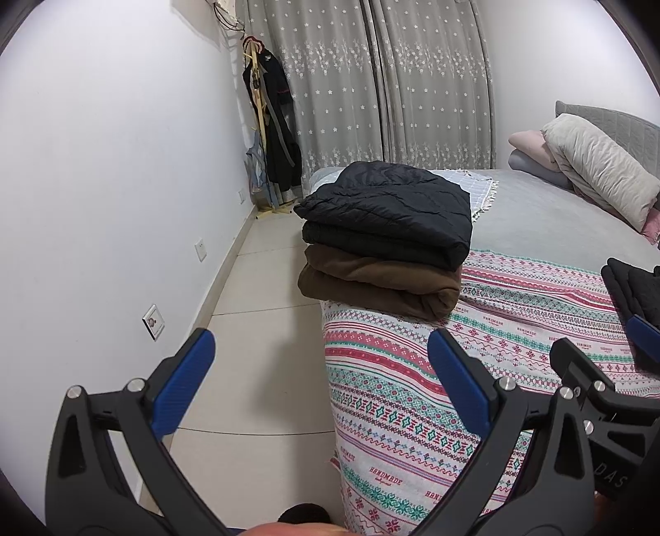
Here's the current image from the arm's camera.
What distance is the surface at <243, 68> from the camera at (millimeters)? Roughly 1707 mm.
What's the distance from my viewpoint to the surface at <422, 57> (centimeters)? Roughly 173.1 cm.
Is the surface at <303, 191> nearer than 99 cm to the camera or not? No.
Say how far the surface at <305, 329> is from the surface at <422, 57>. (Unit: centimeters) Roughly 260.0 cm.
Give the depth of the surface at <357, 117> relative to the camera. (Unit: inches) Roughly 80.1 in.
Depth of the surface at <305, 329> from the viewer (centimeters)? Roughly 100.3 cm.
